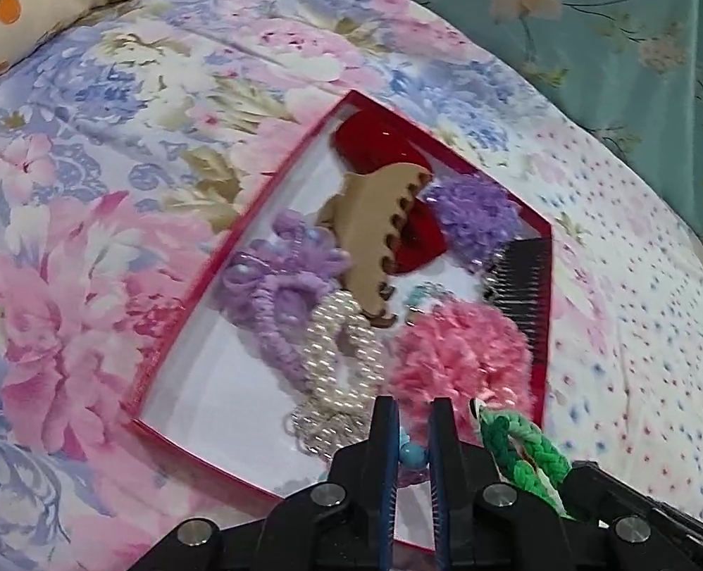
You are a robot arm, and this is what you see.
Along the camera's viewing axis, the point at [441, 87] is 438 mm out.
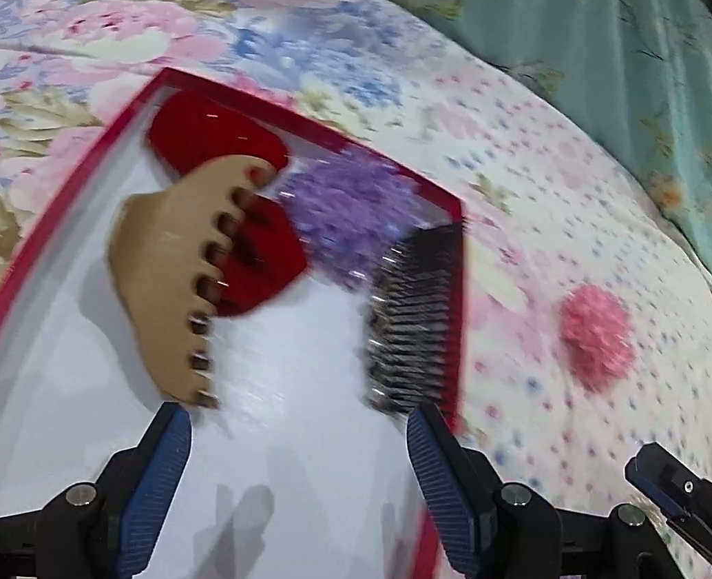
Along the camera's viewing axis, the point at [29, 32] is 203 mm out.
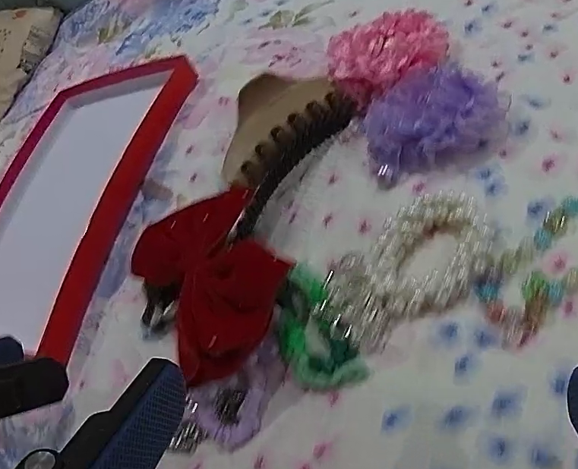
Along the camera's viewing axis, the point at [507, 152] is 223 mm out.
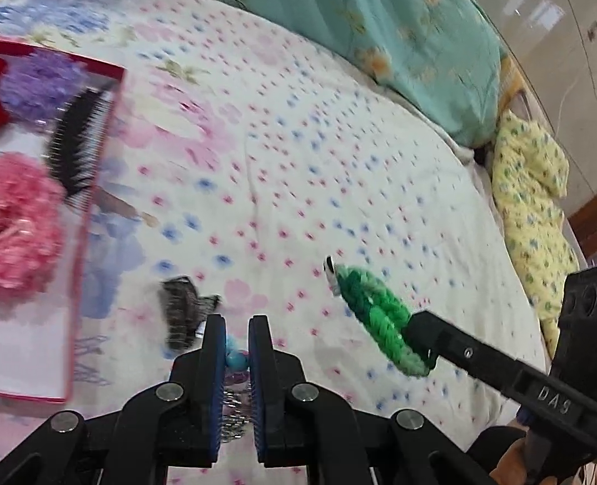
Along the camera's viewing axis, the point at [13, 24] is 220 mm out.
